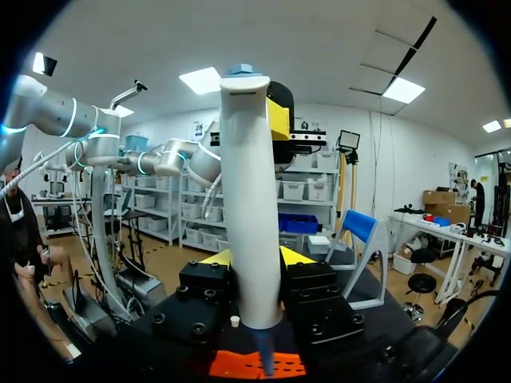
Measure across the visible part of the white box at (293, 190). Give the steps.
Actual size ≈ 25.0 cm
Endpoints: (283, 190), (303, 190)
Size in the image = 303 − 283 = 20 px
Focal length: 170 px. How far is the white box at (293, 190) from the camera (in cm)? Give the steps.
Distance = focal length × actual size ÷ size in the image = 170 × 25.0 ÷ 20 = 212.5 cm
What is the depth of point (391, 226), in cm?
221.1
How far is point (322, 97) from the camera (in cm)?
239.7
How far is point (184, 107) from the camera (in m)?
2.981
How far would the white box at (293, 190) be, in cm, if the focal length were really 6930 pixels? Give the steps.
Distance = focal length × actual size ÷ size in the image = 6930 × 25.0 ÷ 20 = 8662.5 cm
